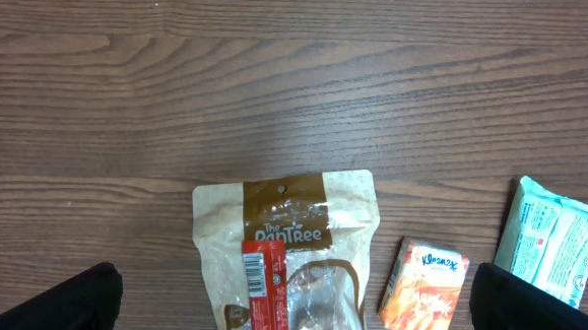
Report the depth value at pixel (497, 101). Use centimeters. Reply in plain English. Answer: From the lens, pixel (497, 101) is about 29.3 cm away.
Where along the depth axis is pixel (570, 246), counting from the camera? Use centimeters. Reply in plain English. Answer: Pixel (570, 246) has a depth from the camera of 27.0 cm.
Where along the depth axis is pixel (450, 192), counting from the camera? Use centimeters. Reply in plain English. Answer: The range from the camera to pixel (450, 192) is 29.2 cm.
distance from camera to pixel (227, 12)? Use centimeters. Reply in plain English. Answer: Pixel (227, 12) appears at a camera distance of 28.5 cm.
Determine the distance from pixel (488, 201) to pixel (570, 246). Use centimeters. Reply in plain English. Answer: The 3D distance between pixel (488, 201) and pixel (570, 246) comes to 6.7 cm.
